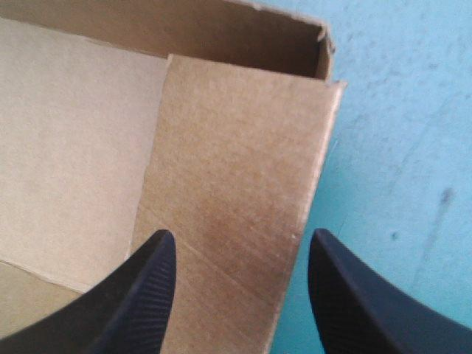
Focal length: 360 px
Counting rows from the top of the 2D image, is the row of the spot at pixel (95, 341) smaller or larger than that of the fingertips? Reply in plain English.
The row number is larger for the spot at pixel (95, 341).
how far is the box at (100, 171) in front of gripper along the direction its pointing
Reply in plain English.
The approach depth from the fingertips to the box at (100, 171) is about 13.9 cm.
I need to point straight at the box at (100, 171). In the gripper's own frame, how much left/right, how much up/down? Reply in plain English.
The sideways and vertical offset from the gripper's axis to the box at (100, 171) is 9.8 cm to the left and 2.7 cm down.
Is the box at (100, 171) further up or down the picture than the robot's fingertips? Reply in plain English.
The box at (100, 171) is further up in the picture.
